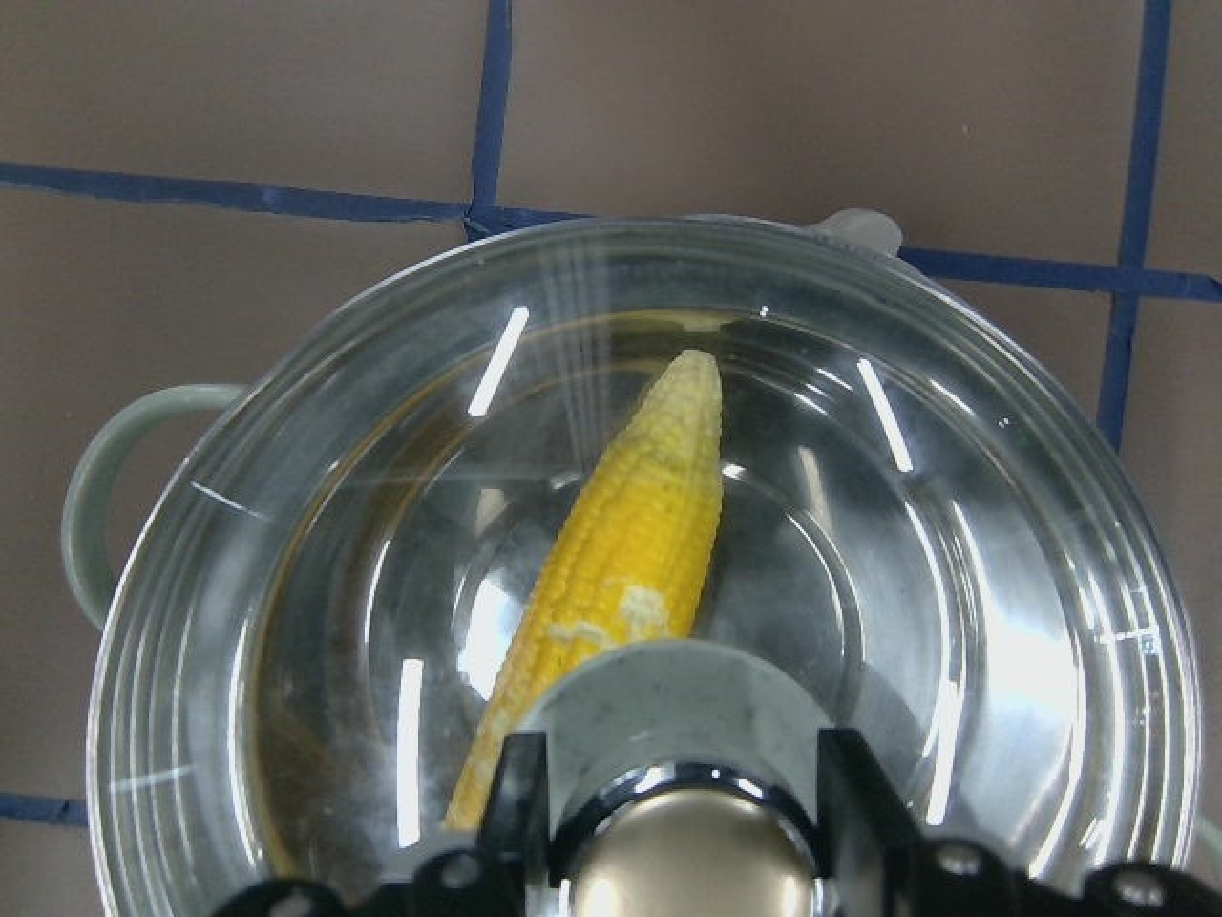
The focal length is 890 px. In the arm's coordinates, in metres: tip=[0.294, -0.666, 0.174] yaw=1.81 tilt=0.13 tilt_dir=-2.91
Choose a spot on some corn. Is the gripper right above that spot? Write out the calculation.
Corn: at (621, 581)
Where the gripper would land: (680, 778)
Gap right in the picture: about -0.010 m
Gap up in the picture: about 0.026 m
Picture right, in the arm's axes = (cos(yaw), sin(yaw)) = (cos(1.81), sin(1.81)) = (-0.237, 0.972)
Picture up, in the arm's axes = (-sin(yaw), cos(yaw)) = (-0.972, -0.237)
Move = gap right * picture right + gap up * picture up = -0.010 * (-0.237, 0.972) + 0.026 * (-0.972, -0.237) = (-0.023, -0.016) m
New position = tip + move = (0.294, -0.666) + (-0.023, -0.016) = (0.271, -0.682) m
Length of the move = sqrt((-0.023)^2 + (-0.016)^2) = 0.028 m
Lined up (within 0.02 m)? 0.028 >= 0.02, so no
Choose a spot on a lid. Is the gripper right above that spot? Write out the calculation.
Lid: at (936, 553)
Where the gripper would land: (680, 778)
Gap right in the picture: about 0.087 m
Gap up in the picture: about 0.029 m
Picture right, in the arm's axes = (cos(yaw), sin(yaw)) = (cos(1.81), sin(1.81)) = (-0.237, 0.972)
Picture up, in the arm's axes = (-sin(yaw), cos(yaw)) = (-0.972, -0.237)
Move = gap right * picture right + gap up * picture up = 0.087 * (-0.237, 0.972) + 0.029 * (-0.972, -0.237) = (-0.049, 0.078) m
New position = tip + move = (0.294, -0.666) + (-0.049, 0.078) = (0.245, -0.588) m
Length of the move = sqrt((-0.049)^2 + 0.078^2) = 0.092 m
Lined up (within 0.02 m)? 0.092 >= 0.02, so no
